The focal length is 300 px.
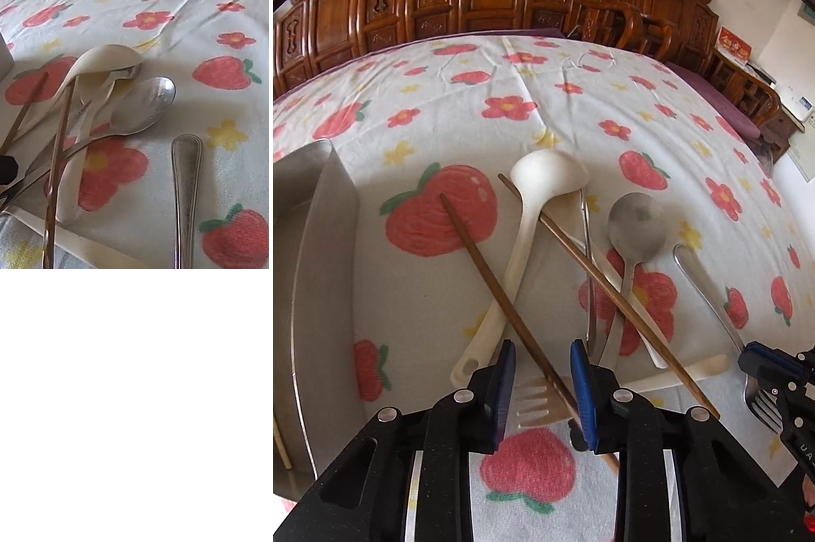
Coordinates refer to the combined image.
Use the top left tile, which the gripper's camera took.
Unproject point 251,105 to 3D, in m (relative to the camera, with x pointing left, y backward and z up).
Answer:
(-0.080, -0.197, 0.023)

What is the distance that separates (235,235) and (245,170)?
0.136 ft

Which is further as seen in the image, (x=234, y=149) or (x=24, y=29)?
(x=24, y=29)

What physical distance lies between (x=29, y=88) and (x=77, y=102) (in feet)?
0.242

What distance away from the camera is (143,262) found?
0.441 ft

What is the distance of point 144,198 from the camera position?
0.527 feet

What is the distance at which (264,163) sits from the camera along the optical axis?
0.160 m

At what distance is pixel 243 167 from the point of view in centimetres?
16.1

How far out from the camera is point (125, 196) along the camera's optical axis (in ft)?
0.538

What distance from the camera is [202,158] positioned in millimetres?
172

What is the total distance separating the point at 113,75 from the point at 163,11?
0.543ft

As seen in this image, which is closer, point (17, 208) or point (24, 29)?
point (17, 208)

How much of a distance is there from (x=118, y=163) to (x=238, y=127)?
0.260 feet

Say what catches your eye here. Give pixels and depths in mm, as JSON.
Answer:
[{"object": "steel fork", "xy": [184, 178], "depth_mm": 160}]

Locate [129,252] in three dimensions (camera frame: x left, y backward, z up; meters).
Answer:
(0.003, -0.139, -0.058)

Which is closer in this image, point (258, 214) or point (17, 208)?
point (258, 214)

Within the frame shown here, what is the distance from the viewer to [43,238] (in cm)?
14.3

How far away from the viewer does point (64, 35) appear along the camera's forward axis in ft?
1.167
